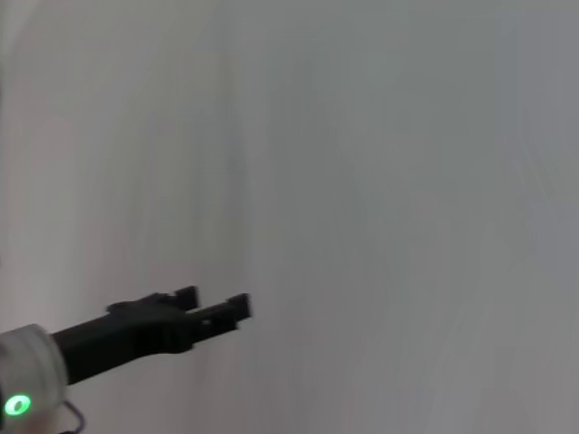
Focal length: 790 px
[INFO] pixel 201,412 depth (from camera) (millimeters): 990
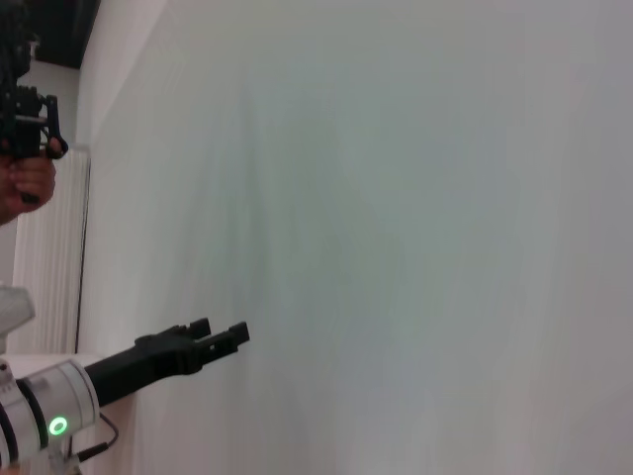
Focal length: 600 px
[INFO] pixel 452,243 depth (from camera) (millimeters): 580
